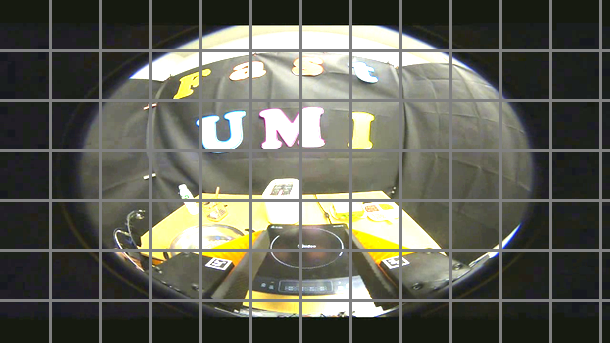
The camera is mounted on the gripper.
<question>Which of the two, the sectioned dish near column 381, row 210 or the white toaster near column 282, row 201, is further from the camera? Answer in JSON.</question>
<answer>{"estimate": "sectioned dish"}</answer>
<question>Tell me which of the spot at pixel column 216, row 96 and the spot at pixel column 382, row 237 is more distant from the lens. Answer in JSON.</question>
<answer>{"estimate": "spot at pixel column 216, row 96"}</answer>
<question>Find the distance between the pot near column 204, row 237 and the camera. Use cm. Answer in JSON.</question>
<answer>{"estimate_cm": 38.6}</answer>
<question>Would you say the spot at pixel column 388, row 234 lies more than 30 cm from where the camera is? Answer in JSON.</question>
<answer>{"estimate": true}</answer>
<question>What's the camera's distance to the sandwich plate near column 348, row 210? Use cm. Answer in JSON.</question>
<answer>{"estimate_cm": 53.1}</answer>
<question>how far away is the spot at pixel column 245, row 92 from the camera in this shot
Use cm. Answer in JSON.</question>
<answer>{"estimate_cm": 61.8}</answer>
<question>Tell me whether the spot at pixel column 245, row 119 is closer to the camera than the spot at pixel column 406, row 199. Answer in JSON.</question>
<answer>{"estimate": true}</answer>
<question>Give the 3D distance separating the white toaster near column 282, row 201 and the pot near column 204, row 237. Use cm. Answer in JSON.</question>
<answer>{"estimate_cm": 34.3}</answer>
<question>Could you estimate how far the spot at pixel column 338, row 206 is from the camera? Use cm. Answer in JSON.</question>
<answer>{"estimate_cm": 56.5}</answer>
